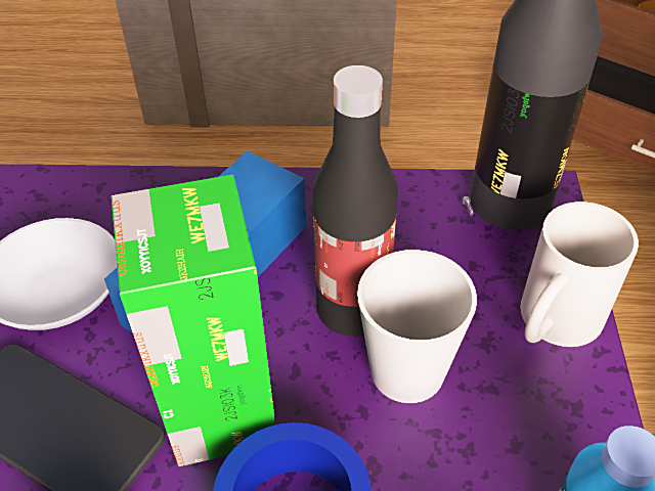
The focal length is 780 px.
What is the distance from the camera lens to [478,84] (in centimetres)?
223.0

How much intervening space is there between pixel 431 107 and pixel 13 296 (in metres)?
1.659

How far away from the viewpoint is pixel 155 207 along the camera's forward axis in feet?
1.472

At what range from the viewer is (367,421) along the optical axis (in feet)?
1.910

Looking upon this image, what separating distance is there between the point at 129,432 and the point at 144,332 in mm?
164

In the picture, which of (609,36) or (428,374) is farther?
(609,36)

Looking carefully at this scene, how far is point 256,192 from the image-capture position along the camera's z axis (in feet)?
2.155

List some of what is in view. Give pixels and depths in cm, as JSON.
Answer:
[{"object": "bowl", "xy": [53, 272], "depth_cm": 67.5}, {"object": "bottle", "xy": [352, 201], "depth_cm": 52.3}, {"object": "mug", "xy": [573, 281], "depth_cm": 56.8}, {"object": "cup", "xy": [413, 312], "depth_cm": 60.3}]

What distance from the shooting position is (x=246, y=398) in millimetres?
513

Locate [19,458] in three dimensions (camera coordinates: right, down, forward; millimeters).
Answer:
(-219, 152, 557)

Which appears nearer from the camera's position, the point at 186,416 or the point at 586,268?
the point at 186,416

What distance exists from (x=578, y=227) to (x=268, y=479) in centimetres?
30.5

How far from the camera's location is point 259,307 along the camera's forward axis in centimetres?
44.5

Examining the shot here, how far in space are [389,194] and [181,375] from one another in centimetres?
18.3

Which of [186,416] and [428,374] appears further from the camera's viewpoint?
[428,374]

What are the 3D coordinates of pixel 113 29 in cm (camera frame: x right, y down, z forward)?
(-66.6, -67.3, 243.1)

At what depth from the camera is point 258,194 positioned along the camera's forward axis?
2.149 feet

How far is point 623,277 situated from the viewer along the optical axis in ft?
1.887
